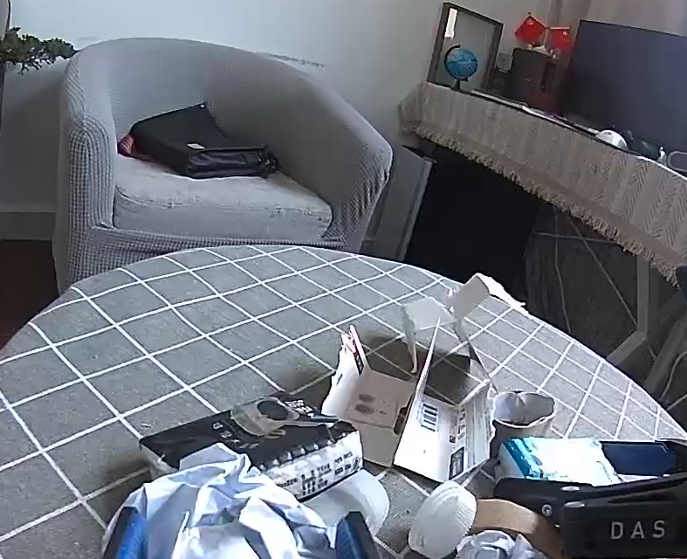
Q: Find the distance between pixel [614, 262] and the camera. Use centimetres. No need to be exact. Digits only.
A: 148
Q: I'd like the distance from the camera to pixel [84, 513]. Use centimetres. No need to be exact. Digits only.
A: 16
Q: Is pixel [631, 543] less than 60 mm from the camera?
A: No.
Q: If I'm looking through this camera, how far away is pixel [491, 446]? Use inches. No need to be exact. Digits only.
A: 10
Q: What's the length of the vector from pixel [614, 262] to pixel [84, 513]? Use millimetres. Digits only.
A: 1609
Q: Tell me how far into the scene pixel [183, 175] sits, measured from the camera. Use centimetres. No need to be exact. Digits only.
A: 117
